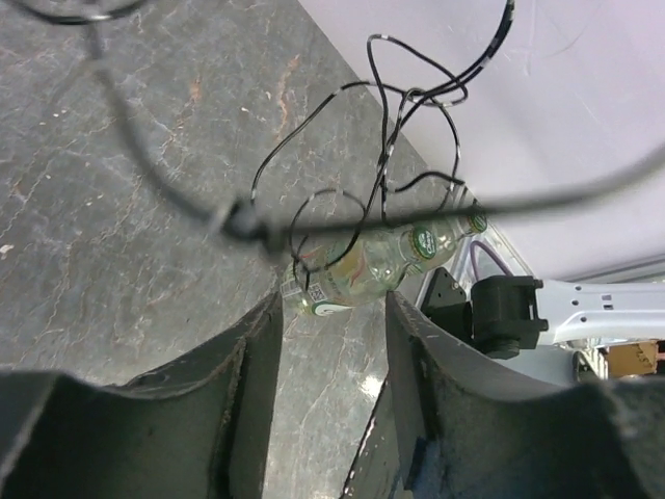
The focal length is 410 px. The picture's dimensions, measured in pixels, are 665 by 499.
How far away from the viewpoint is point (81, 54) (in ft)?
1.159

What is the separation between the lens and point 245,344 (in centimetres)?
9.7

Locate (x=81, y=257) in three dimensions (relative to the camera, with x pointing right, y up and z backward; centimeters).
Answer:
(-19.6, -0.5, -30.7)

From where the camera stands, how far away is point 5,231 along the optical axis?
281mm

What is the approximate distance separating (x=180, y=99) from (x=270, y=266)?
0.624 ft

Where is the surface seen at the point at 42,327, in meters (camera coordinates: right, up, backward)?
(-0.205, -0.054, -0.279)

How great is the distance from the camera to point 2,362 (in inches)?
10.24

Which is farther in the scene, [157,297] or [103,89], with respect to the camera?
[103,89]

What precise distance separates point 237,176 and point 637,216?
0.631m

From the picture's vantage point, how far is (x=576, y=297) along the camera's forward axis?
1.393 ft

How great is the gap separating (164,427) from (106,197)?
33.1 centimetres

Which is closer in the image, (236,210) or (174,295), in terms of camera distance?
(174,295)

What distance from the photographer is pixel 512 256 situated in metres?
0.777

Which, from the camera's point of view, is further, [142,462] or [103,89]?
[103,89]

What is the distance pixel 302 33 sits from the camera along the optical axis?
56.6 cm

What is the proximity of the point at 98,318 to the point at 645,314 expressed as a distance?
0.494 metres

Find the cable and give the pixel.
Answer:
(416, 135)

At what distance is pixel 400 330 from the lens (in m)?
0.122
